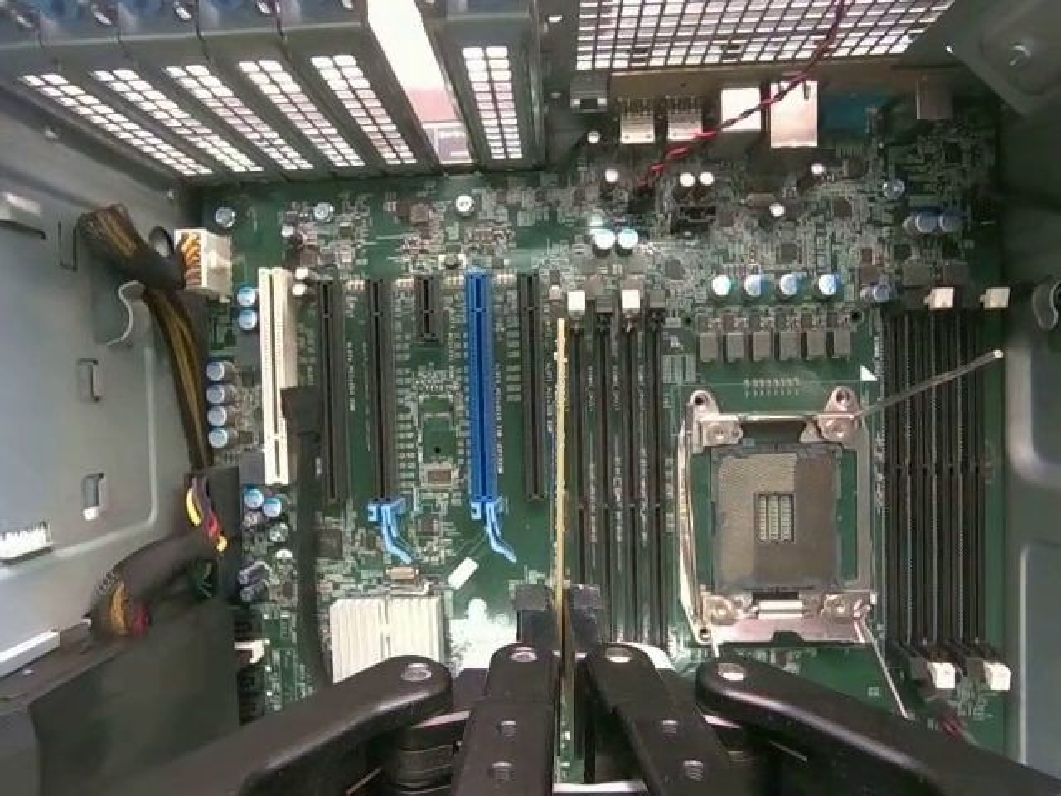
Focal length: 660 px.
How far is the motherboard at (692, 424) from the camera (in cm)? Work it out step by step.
True size ≈ 31.8 cm
Edge pixels: (214, 428), (1000, 422)
Size in the image = √((1000 − 214)² + (428 − 422)²) = 786 px
Distance from the camera = focal length × true size / size in the image = 660 × 31.8 / 786 = 26.7 cm
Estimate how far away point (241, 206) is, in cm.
27.1
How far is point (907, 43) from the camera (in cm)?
21.1
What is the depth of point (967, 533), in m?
0.256
